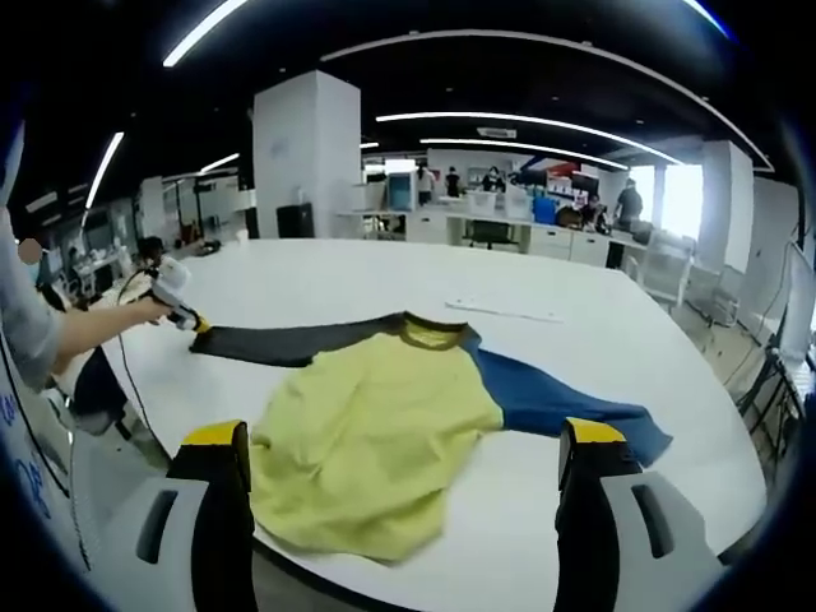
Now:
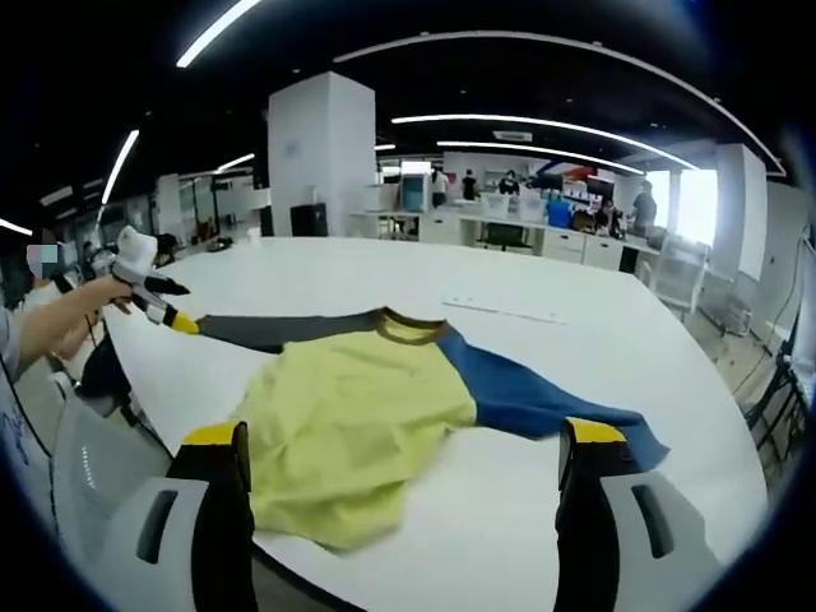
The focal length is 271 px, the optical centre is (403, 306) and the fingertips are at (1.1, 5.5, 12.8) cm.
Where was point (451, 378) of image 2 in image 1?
[477, 382]
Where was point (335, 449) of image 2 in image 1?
[371, 462]
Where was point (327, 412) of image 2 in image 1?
[357, 424]
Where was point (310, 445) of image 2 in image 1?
[344, 459]
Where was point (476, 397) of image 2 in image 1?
[497, 400]
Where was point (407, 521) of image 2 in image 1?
[447, 529]
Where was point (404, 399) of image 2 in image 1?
[435, 407]
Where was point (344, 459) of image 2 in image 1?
[382, 471]
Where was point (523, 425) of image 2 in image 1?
[545, 425]
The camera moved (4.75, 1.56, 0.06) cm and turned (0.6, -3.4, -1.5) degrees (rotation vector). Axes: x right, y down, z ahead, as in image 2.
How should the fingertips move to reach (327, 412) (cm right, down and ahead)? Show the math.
Same point in image 1: (357, 424)
Lens distortion: small
With the camera's turn undone = (357, 424) rotated by (-0.6, 3.4, 1.5) degrees = (370, 425)
Disparity in x = 370 - 327 = 43 px
Pixels from centre = 370 - 403 = -33 px
Depth = (focal length * move right - pixels from centre * move ahead) / disparity = (271 * 4.75 - (-33) * 0.06) / 43 = (1287.25 - (-1.98)) / 43 = 1289.23 / 43 = 30.0 cm
Right of the camera ~ -9.2 cm
Down from the camera ~ 12.8 cm
Offset = (right, down, depth) - fingertips = (-9.2, 12.8, 30.0) - (1.1, 5.5, 12.8) = (-10.3, 7.3, 17.2) cm
Between the fingers? no
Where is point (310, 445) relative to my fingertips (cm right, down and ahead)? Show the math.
Same point in image 1: (344, 459)
Lens distortion: too large to triangulate
Estimated depth ~ 25.1 cm
Right of the camera ~ -9.9 cm
Down from the camera ~ 15.0 cm
Offset = (right, down, depth) - fingertips = (-9.9, 15.0, 25.1) - (1.1, 5.5, 12.8) = (-11.0, 9.5, 12.3) cm
Between the fingers? no
